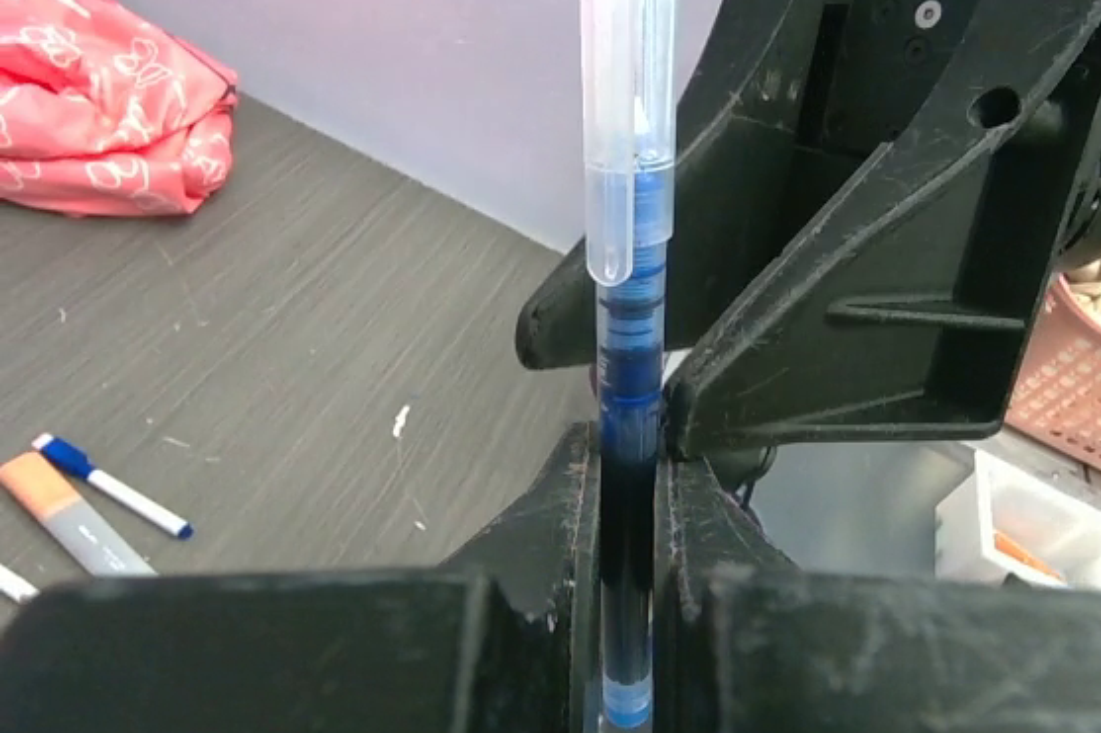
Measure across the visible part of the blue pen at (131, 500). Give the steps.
Physical span: about 11.0 cm
Endpoints: (38, 438), (187, 538)
Apparent span = sqrt((187 - 38)^2 + (538 - 438)^2) = 179 px
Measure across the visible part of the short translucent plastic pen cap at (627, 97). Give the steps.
Physical span: about 1.1 cm
Endpoints: (584, 97), (673, 97)
Apparent span = 673 - 584 = 89 px
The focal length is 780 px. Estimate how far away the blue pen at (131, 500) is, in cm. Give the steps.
Distance from the camera = focal length * physical span / apparent span = 780 * 11.0 / 179 = 47.9 cm
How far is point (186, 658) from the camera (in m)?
0.032
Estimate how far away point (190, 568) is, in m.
0.465
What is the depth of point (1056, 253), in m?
0.150
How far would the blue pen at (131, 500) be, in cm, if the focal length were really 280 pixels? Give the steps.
Distance from the camera = focal length * physical span / apparent span = 280 * 11.0 / 179 = 17.2 cm
